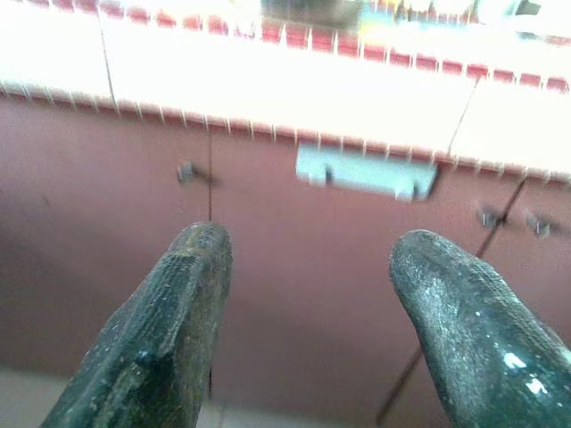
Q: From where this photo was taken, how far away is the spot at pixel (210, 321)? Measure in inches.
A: About 2.9 in
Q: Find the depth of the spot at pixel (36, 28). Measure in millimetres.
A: About 286 mm
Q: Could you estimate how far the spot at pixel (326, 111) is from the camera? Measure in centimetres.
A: About 30.1 cm
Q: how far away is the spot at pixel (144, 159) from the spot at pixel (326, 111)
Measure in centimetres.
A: About 22.2 cm
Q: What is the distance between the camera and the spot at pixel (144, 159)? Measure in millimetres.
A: About 405 mm
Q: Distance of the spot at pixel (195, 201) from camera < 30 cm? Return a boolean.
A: False
